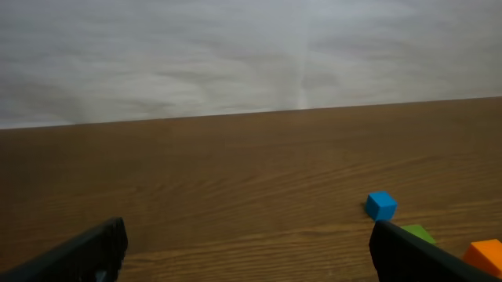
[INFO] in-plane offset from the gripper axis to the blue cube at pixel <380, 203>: Right 16 centimeters and down 15 centimeters
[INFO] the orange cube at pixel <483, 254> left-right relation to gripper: Right
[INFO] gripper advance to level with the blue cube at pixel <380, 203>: 20 centimeters
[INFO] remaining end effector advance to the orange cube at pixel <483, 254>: 9 centimeters
